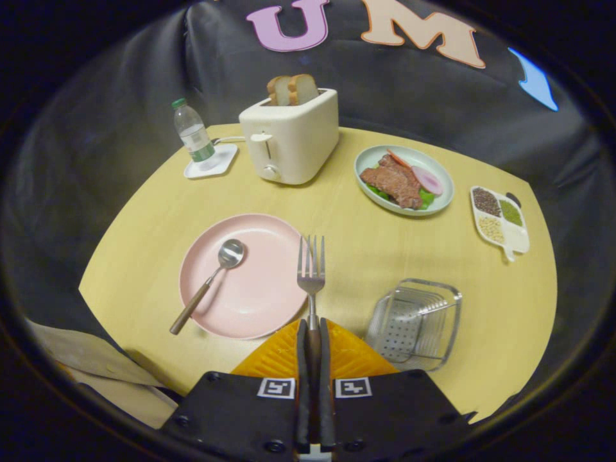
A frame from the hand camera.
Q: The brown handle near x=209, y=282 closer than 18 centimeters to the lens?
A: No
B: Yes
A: A
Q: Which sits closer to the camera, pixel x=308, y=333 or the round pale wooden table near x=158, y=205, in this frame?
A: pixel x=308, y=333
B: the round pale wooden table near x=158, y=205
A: A
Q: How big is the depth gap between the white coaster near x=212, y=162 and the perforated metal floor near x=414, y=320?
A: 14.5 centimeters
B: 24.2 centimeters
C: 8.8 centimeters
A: B
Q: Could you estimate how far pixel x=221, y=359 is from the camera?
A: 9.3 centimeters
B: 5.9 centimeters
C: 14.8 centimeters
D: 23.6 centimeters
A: D
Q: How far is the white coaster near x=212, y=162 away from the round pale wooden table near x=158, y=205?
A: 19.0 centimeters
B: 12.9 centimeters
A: A
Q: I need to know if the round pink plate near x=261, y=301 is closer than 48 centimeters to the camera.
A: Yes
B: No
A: A
